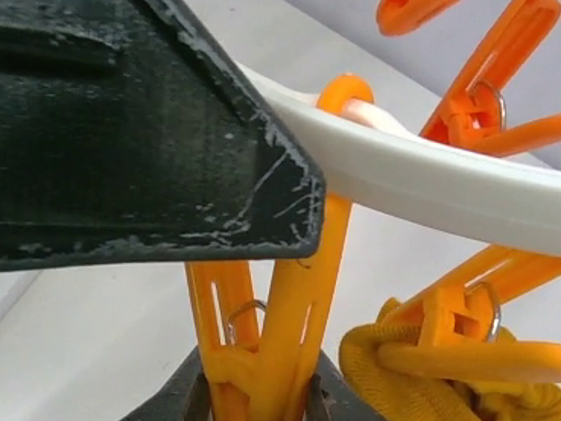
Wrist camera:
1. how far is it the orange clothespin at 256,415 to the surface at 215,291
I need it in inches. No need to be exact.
1 inch
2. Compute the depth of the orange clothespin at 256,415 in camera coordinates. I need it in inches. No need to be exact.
4 inches
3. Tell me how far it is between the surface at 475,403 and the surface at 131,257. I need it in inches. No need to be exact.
3 inches
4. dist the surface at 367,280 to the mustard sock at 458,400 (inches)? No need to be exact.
15 inches
